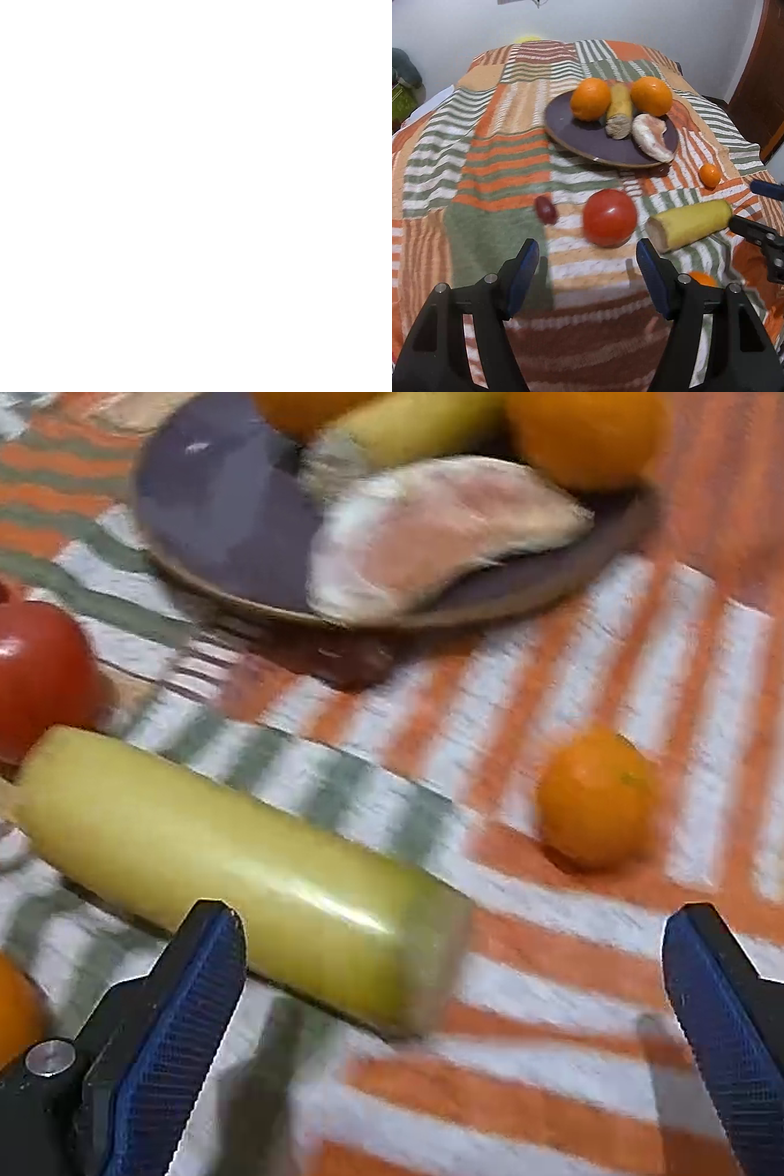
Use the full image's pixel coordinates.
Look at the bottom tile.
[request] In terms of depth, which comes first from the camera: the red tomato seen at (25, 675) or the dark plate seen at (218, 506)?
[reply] The red tomato
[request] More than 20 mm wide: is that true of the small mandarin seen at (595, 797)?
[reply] Yes
